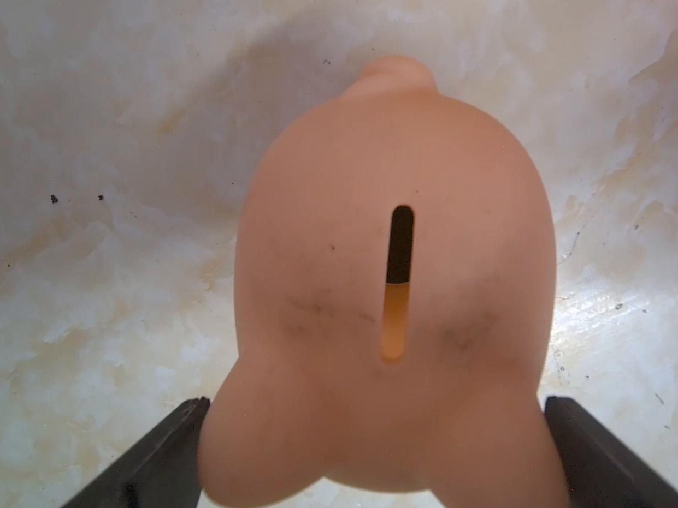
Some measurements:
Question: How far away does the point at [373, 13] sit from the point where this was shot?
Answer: approximately 16.1cm

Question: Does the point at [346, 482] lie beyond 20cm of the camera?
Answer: no

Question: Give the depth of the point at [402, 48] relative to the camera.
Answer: approximately 16.2cm

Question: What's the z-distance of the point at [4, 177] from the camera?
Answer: approximately 20.5cm

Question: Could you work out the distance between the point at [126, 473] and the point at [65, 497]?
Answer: approximately 21.7cm

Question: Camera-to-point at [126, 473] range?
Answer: approximately 7.6cm

